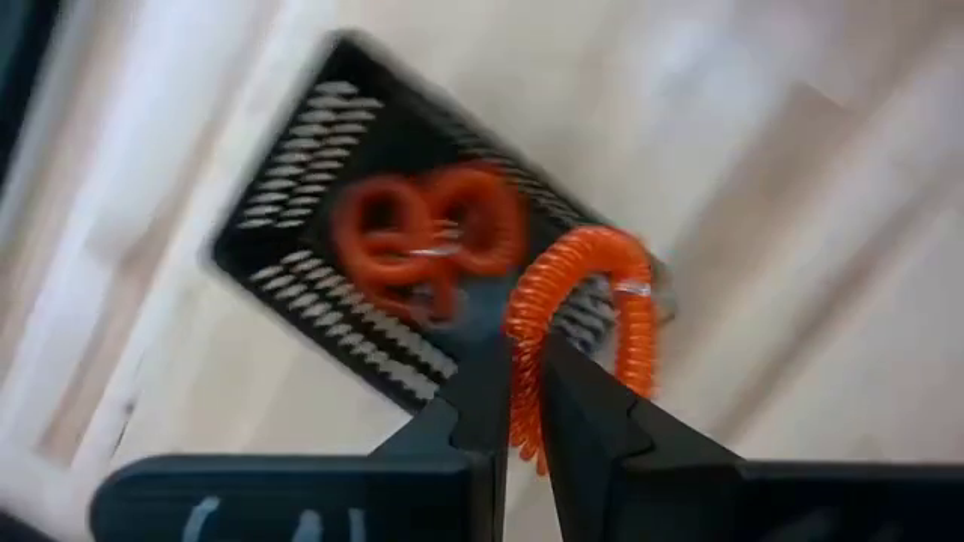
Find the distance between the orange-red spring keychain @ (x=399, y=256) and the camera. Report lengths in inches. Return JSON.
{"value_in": 8.8}

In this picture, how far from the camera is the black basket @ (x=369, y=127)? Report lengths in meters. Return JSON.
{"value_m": 0.234}

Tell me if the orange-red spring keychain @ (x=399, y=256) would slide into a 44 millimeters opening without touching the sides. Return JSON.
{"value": false}

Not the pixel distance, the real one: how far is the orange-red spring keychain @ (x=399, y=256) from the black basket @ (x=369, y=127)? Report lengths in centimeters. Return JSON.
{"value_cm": 6.6}

